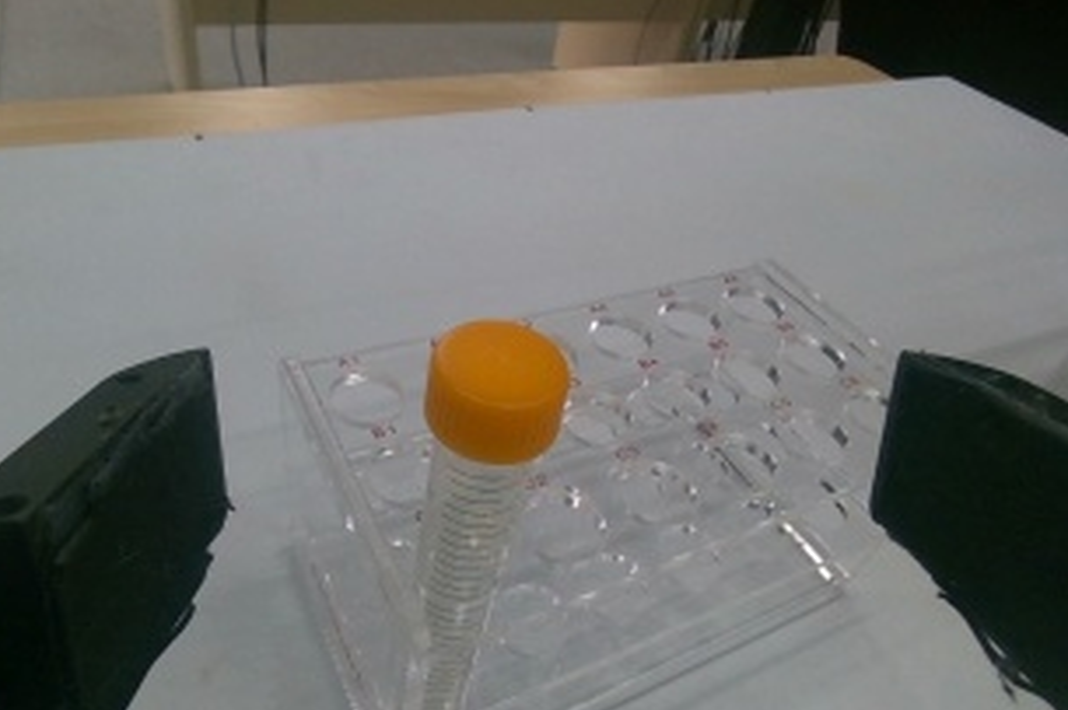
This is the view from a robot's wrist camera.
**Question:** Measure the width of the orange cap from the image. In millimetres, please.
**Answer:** 20

